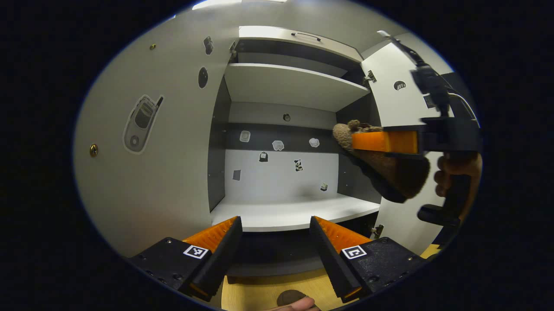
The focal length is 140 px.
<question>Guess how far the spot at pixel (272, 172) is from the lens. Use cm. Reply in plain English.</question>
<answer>The spot at pixel (272, 172) appears at a camera distance of 52.8 cm.</answer>
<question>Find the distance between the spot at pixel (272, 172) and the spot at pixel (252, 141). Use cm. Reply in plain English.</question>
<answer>The distance of the spot at pixel (272, 172) from the spot at pixel (252, 141) is about 15.4 cm.</answer>
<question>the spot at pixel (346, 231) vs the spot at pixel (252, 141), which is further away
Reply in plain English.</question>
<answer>Comparing how far the spot at pixel (346, 231) and the spot at pixel (252, 141) are from the camera, the farther is the spot at pixel (252, 141).</answer>
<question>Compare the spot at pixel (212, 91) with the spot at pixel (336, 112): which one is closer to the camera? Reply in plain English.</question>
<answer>Of the spot at pixel (212, 91) and the spot at pixel (336, 112), nearest the camera position is the spot at pixel (212, 91).</answer>
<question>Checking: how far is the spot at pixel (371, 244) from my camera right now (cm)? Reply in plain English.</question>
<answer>The distance from the camera to the spot at pixel (371, 244) is 6.1 cm.</answer>
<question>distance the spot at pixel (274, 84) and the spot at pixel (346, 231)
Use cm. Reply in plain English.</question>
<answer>From the spot at pixel (274, 84) to the spot at pixel (346, 231) it is 45.5 cm.</answer>
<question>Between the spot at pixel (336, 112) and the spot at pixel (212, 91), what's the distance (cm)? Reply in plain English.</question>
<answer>Straight-line distance, the spot at pixel (336, 112) to the spot at pixel (212, 91): 54.4 cm.</answer>
